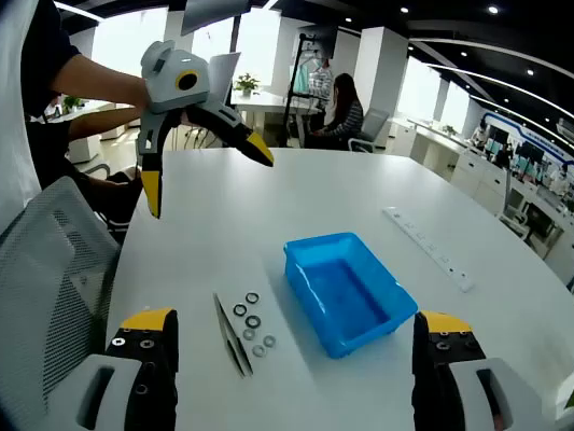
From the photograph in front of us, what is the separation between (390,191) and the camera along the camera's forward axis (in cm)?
65.4

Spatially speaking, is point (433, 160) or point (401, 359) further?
point (433, 160)

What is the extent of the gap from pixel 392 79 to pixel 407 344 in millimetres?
4583

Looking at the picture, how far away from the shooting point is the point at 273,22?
9.956 ft

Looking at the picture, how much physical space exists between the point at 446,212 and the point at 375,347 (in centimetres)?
55.9

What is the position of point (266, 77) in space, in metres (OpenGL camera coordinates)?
(-0.398, 2.508, -3.582)

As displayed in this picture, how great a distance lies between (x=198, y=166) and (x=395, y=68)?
4.397 m

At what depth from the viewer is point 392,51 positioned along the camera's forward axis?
305.3cm

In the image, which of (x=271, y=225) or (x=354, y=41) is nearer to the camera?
(x=271, y=225)

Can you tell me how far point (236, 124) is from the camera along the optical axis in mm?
266

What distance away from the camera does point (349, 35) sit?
337.9 centimetres

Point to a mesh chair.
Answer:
[38, 282]

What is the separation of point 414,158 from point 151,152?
10.854ft

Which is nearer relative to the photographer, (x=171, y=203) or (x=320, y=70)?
(x=171, y=203)

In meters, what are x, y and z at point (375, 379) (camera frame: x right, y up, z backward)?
(0.100, -0.193, -0.200)

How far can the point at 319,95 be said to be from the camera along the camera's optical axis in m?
1.878

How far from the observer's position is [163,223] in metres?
0.385

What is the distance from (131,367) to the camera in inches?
2.11
